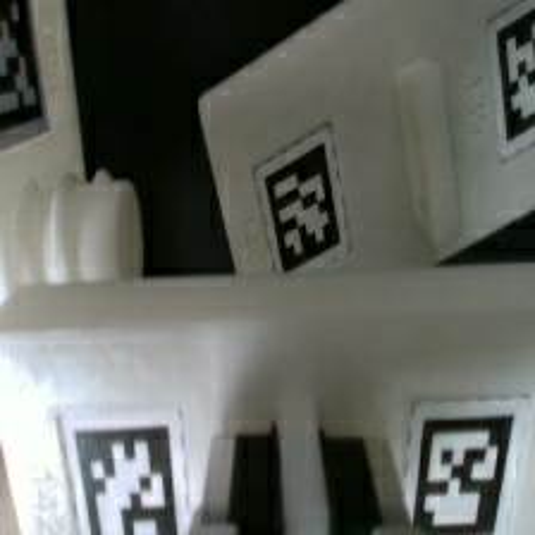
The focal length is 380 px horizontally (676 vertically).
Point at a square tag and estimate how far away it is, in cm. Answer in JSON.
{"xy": [299, 189], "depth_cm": 12.3}
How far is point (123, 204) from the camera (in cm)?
10.3
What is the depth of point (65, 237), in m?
0.100
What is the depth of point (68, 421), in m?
0.075
